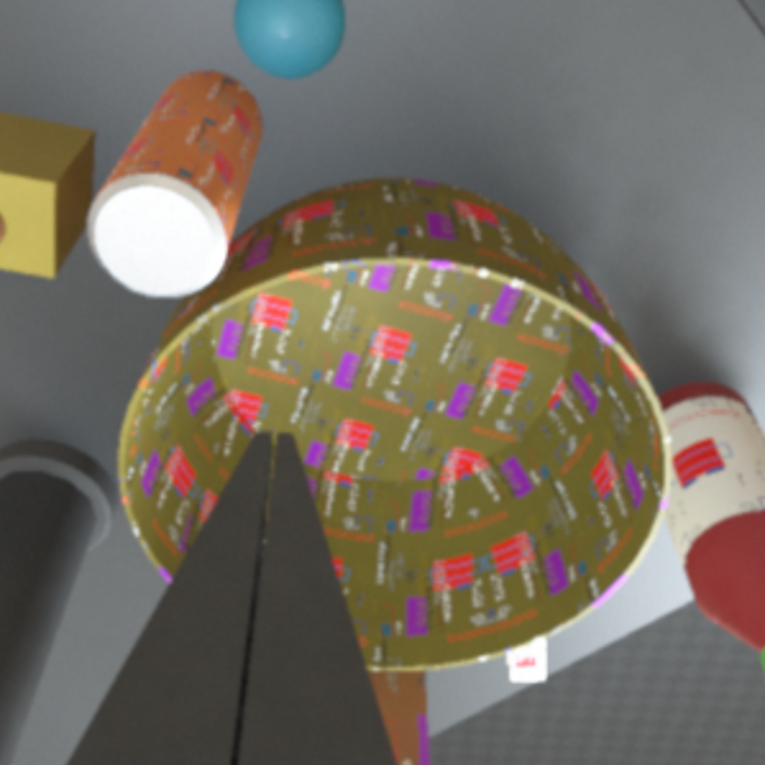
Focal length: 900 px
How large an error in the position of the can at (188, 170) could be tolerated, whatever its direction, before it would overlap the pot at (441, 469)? 1.1cm
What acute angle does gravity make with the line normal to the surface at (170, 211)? 1°
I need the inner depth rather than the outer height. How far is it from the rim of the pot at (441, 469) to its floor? 12.6cm
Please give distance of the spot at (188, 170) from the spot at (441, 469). 30.0cm
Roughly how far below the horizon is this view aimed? 54°
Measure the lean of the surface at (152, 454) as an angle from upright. 4°
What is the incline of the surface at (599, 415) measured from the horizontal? 77°
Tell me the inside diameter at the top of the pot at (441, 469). 24.8cm
